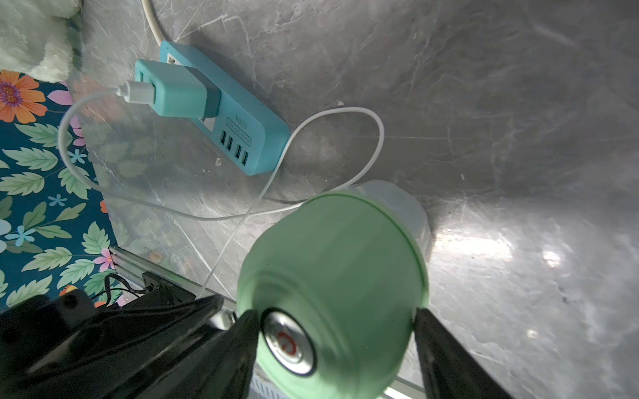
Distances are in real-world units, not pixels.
[INFO] Euclidean the spot at pixel (243, 280)–the spot at pixel (290, 349): 3.3 centimeters
[INFO] estimated 3D distance, the spot at pixel (75, 274) to the spot at pixel (107, 274): 5.8 centimeters
[INFO] Euclidean distance the spot at pixel (316, 360) to the spot at pixel (225, 337): 3.5 centimeters
[INFO] proximity winner the spot at pixel (225, 337) vs the spot at pixel (107, 274): The spot at pixel (225, 337)
[INFO] the spot at pixel (75, 274) or the spot at pixel (243, 280) nearer camera: The spot at pixel (243, 280)
[INFO] depth to the spot at pixel (193, 254): 36.0 centimeters
